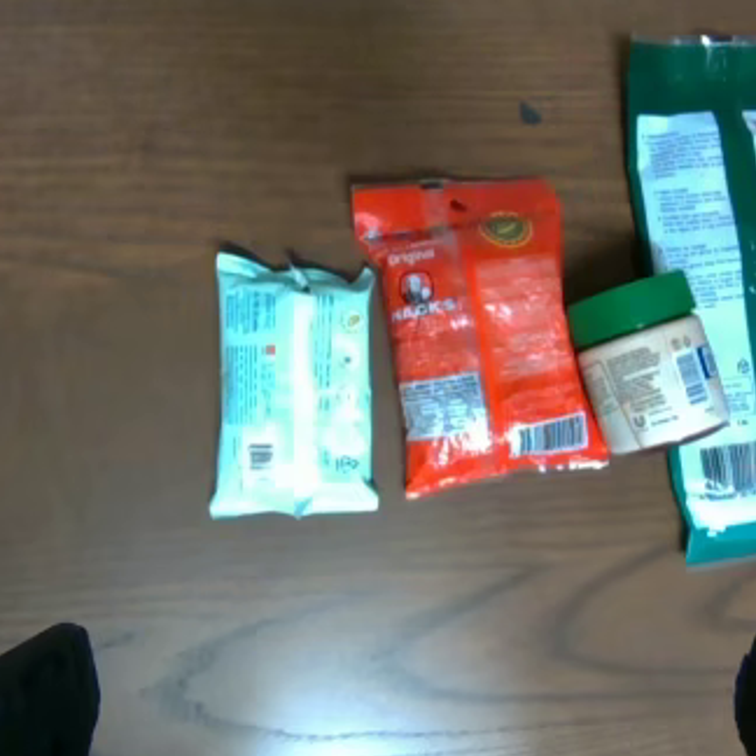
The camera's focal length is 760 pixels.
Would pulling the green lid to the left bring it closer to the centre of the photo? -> yes
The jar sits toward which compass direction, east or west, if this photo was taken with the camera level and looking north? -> east
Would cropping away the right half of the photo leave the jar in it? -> no
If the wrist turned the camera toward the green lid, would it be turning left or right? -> right
